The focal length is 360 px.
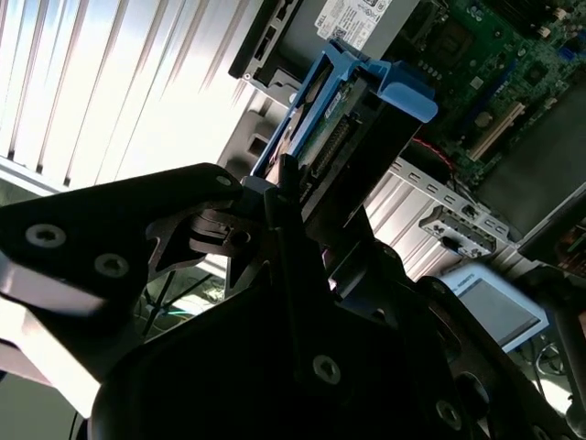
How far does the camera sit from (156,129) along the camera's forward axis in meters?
0.483

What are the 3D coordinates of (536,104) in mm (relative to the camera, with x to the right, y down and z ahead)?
(305, -141, 447)

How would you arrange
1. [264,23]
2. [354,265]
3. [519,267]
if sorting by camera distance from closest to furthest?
[354,265]
[264,23]
[519,267]

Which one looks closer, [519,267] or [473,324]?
[473,324]

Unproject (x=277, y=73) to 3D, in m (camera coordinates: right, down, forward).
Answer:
(-0.011, -0.115, 0.287)

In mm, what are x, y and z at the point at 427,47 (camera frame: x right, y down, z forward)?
(156, -197, 413)

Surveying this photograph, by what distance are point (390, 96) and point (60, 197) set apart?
9.6cm

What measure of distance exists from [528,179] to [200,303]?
5.086 ft

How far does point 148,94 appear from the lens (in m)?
0.460

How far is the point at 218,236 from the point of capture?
11.4 centimetres

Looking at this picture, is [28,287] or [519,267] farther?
[519,267]

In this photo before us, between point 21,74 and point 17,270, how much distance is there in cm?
51.9

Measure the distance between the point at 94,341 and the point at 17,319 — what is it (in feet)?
0.049

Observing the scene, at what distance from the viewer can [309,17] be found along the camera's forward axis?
0.911ft

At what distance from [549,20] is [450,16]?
0.109m

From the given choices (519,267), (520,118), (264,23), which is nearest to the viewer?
(264,23)

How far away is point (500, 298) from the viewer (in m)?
0.590

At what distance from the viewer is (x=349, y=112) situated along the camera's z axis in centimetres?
13.0

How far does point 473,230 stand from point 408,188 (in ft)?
0.425

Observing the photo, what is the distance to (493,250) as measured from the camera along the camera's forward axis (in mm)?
419

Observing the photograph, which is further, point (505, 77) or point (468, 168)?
point (468, 168)

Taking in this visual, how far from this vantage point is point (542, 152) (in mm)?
432

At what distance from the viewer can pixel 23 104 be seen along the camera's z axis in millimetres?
468
